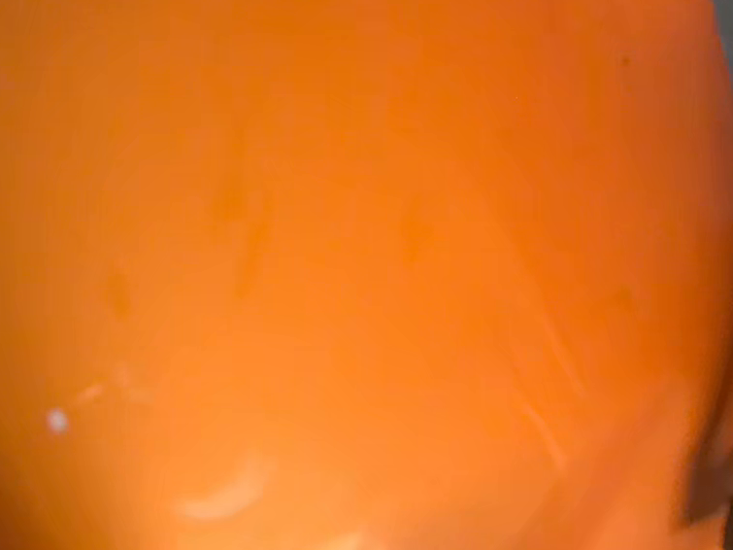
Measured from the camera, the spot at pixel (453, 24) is 67 mm away.
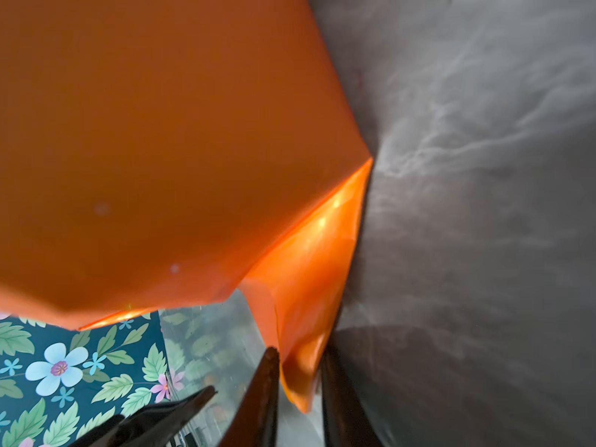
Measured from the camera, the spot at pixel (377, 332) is 77 mm away.
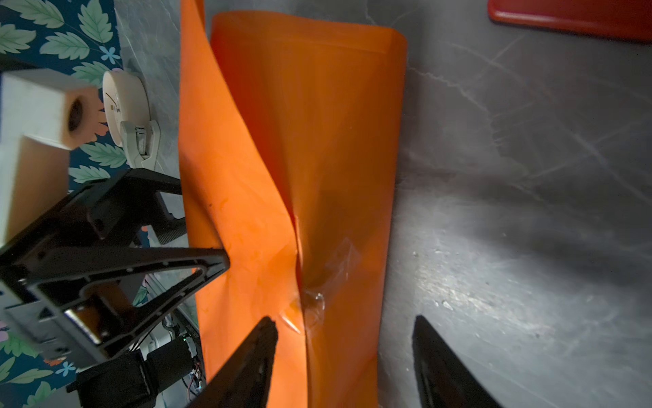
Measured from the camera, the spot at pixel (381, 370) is 178 mm away.
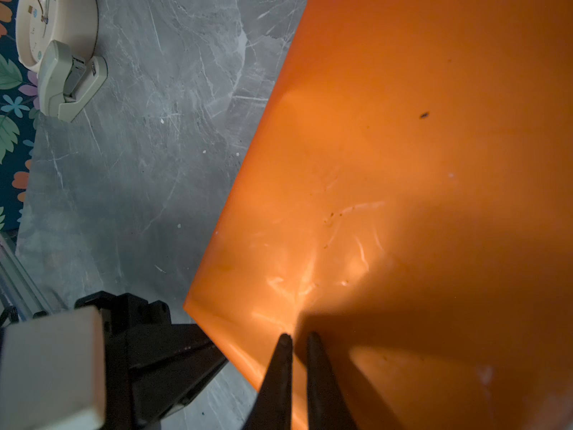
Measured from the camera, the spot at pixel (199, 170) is 230 mm away.
